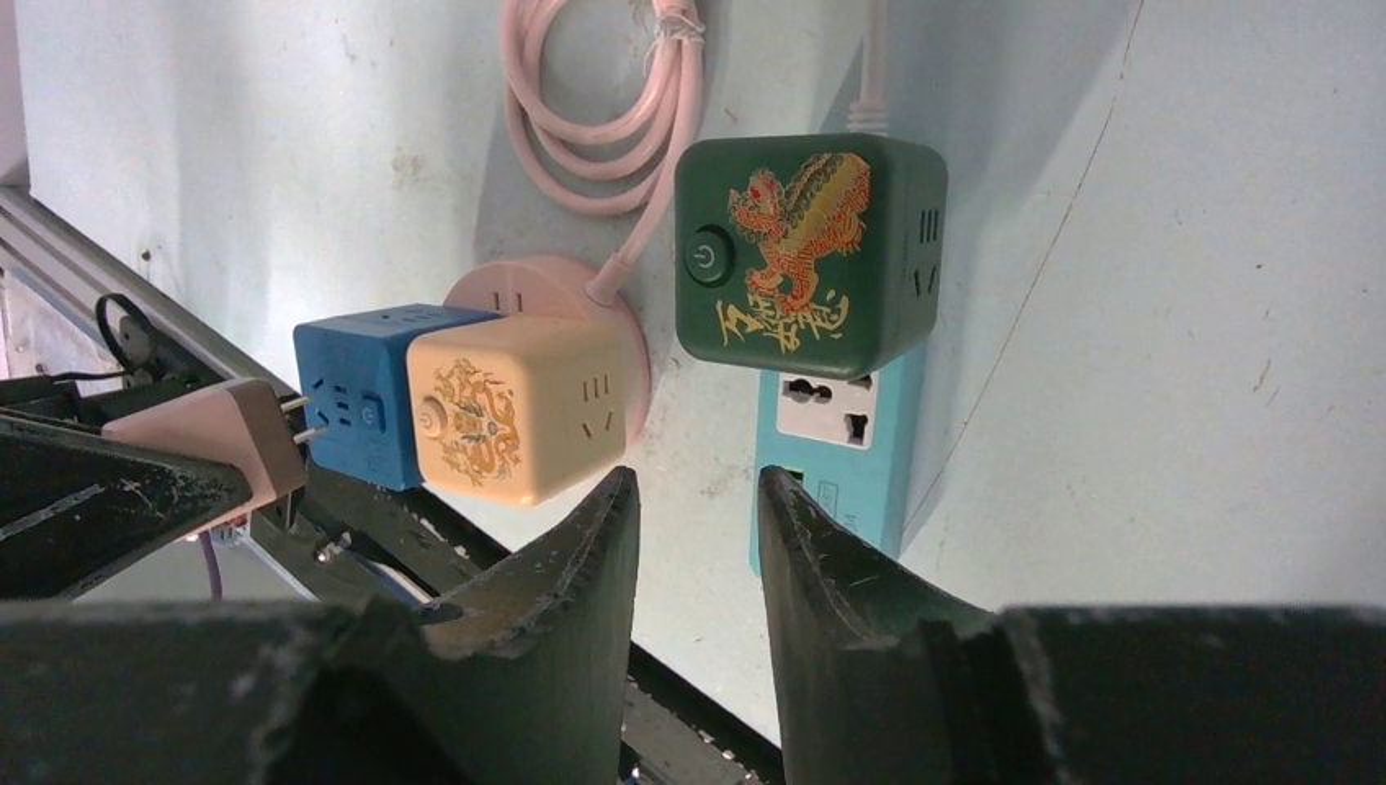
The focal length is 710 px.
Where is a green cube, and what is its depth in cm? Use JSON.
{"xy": [806, 211], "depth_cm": 16.0}
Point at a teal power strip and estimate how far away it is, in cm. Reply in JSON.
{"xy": [853, 475], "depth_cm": 23.6}
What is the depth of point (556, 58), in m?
0.286
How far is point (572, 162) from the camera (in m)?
0.287
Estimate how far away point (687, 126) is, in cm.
25.5
